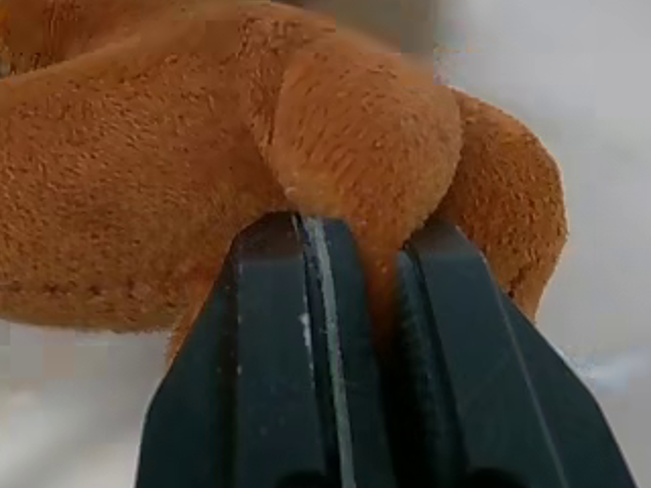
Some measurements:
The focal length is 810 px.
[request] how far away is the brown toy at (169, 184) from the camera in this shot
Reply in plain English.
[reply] The range from the camera to the brown toy at (169, 184) is 10.8 centimeters.
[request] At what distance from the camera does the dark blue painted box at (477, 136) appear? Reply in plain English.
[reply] I can't spot any dark blue painted box.
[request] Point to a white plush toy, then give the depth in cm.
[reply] I can't answer that: there isn't a white plush toy in the photo.
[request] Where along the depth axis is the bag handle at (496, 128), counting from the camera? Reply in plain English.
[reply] I can't answer that: there isn't a bag handle in the photo.
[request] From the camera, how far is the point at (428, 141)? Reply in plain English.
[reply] Relative to the camera, the point at (428, 141) sits at a depth of 9.2 centimeters.
